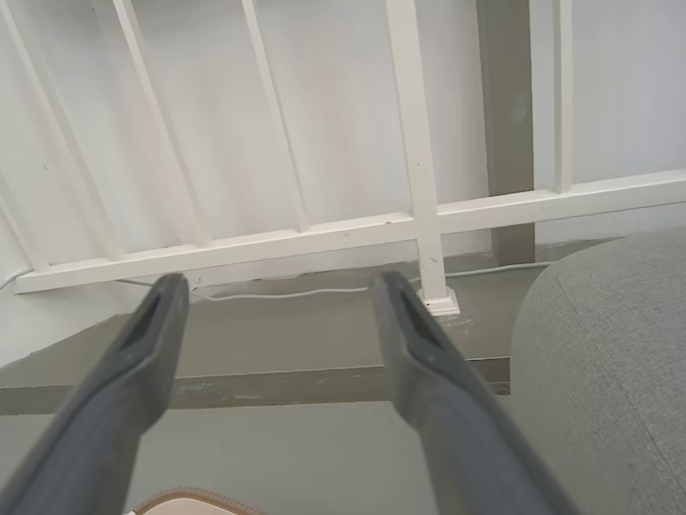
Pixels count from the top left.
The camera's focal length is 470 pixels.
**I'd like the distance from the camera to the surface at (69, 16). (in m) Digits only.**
0.883

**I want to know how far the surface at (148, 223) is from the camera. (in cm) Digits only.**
110.0

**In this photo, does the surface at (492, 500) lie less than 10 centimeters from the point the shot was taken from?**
yes

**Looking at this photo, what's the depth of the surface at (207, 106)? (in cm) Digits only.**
96.9

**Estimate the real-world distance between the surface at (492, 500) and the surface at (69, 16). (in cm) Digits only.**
114.6

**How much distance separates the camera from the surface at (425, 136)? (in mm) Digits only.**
726

